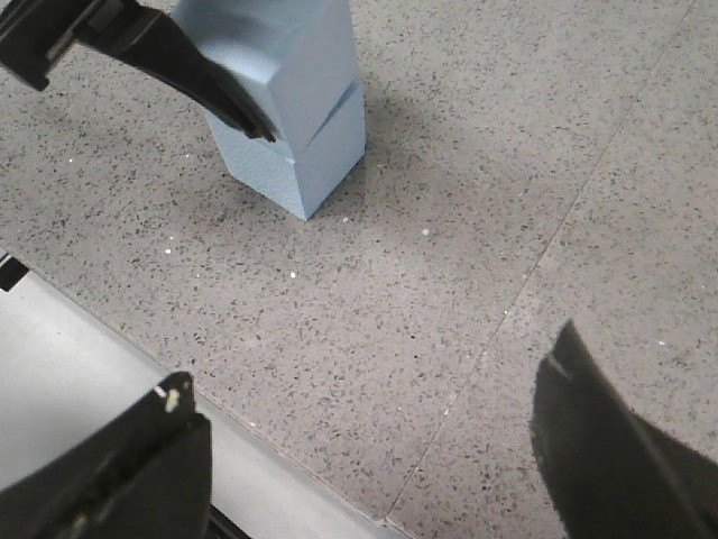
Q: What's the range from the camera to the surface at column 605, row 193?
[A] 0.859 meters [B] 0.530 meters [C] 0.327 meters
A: C
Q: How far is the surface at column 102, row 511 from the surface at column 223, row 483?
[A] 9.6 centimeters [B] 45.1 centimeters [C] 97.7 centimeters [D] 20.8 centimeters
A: D
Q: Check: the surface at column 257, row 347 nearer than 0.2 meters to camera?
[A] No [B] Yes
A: A
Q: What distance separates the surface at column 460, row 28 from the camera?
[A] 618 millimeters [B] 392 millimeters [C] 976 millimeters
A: B
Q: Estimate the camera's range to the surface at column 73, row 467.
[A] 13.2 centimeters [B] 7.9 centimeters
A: B
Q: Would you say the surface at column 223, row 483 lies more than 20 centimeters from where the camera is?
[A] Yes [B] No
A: A
